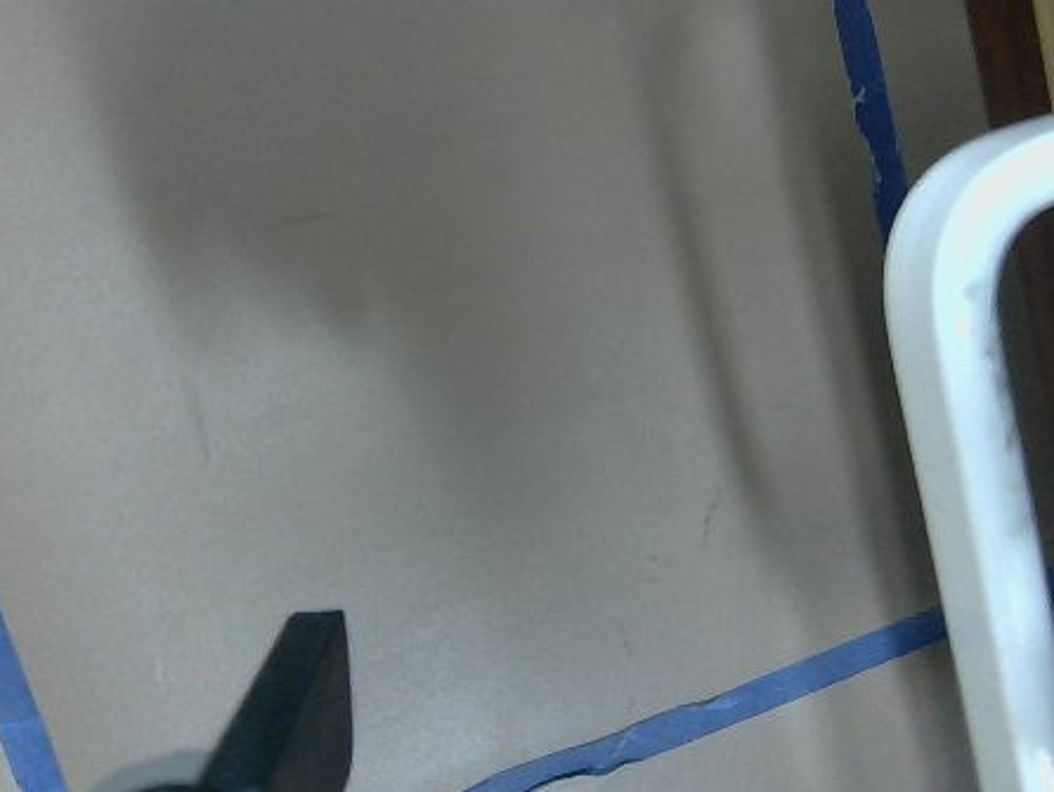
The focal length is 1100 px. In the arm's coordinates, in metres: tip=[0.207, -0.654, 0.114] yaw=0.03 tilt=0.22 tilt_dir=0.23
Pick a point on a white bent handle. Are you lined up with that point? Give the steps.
White bent handle: at (967, 209)
Going straight down, the gripper lands at: (544, 435)
Gap right in the image ≈ 0.036 m
Gap up in the image ≈ 0.061 m
Image right, in the arm's axes = (cos(yaw), sin(yaw)) = (cos(0.03), sin(0.03)) = (1.000, 0.030)
Image up, in the arm's axes = (-sin(yaw), cos(yaw)) = (-0.030, 1.000)
Move = gap right × image right + gap up × image up = 0.036 × (1.000, 0.030) + 0.061 × (-0.030, 1.000) = (0.034, 0.062) m
Goal = tip + move = (0.207, -0.654) + (0.034, 0.062) = (0.241, -0.592) m
Length of the move = √(0.034² + 0.062²) = 0.071 m
Lined up (within 0.02 m)? 0.071 ≥ 0.02, so no
